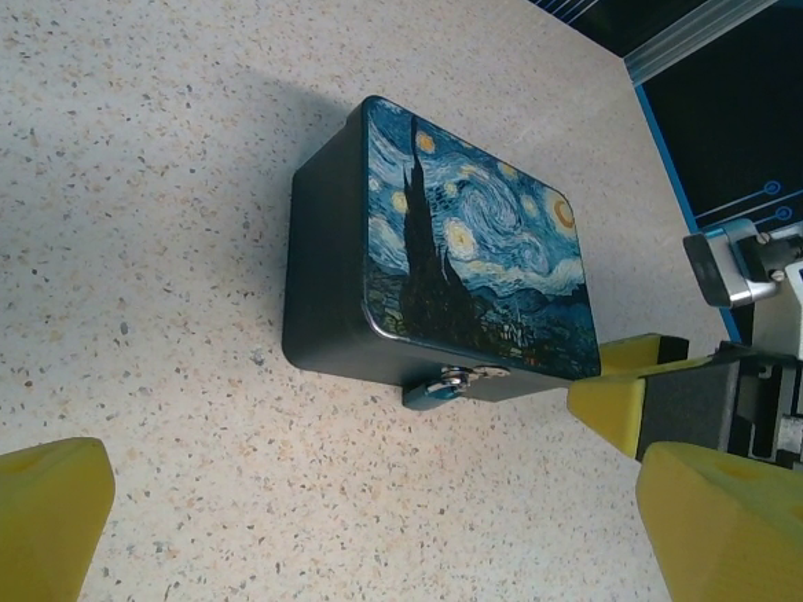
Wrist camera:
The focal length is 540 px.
side-to-side offset of the Starry-Night box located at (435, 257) from fingertips
Use a full sentence. Compared with the fingertips, the Starry-Night box sits off to the side by 2.9 centimetres right.
